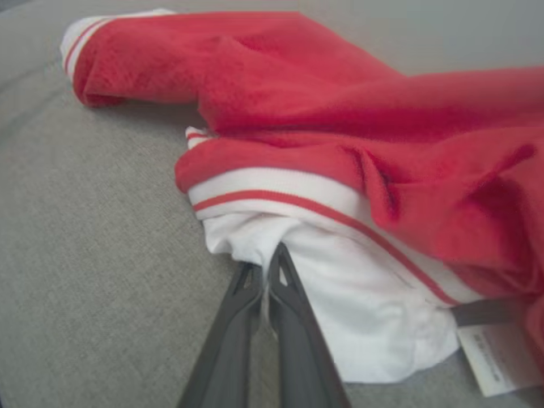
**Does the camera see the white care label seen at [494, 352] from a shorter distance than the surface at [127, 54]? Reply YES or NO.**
YES

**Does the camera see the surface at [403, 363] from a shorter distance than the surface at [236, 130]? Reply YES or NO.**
YES

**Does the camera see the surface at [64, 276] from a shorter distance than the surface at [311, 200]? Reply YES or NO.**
NO

